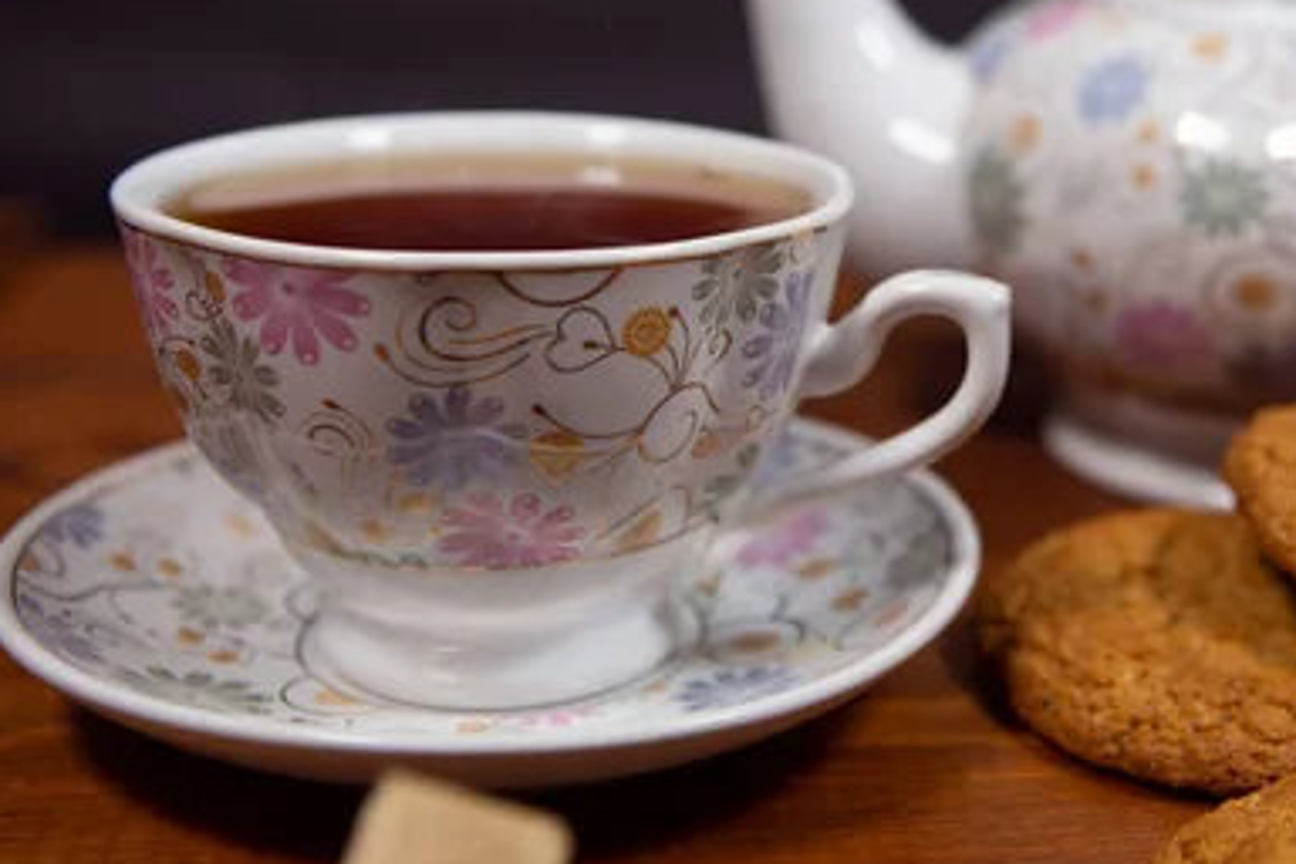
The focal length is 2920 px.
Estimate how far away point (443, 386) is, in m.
0.402
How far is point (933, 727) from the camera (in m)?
0.447
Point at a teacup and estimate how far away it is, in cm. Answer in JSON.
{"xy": [518, 396], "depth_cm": 40.4}
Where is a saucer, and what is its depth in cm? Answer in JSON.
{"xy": [254, 693], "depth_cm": 42.8}
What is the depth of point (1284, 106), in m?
0.514
